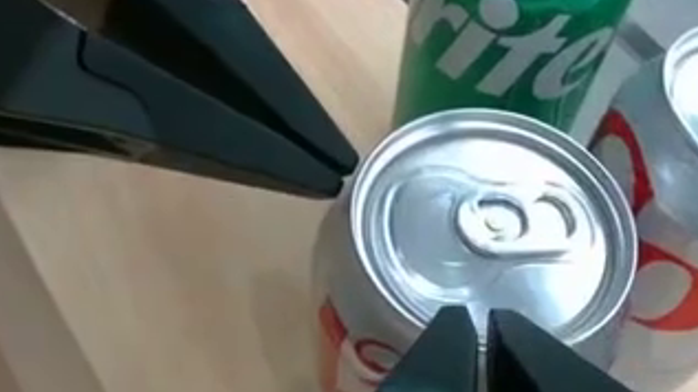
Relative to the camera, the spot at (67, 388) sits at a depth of 0.28m.
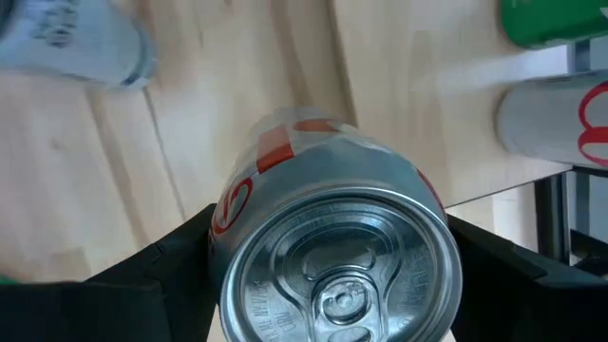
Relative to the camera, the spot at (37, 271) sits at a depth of 0.26m.
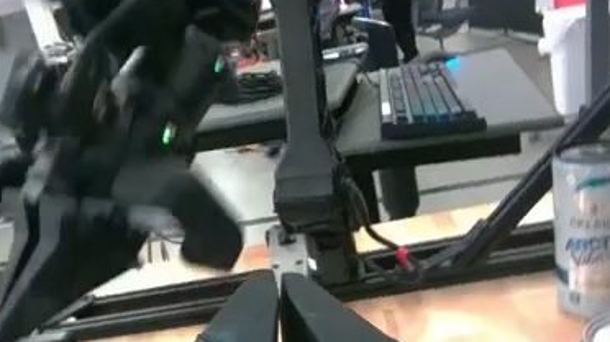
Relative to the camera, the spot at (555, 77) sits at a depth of 3.50m.
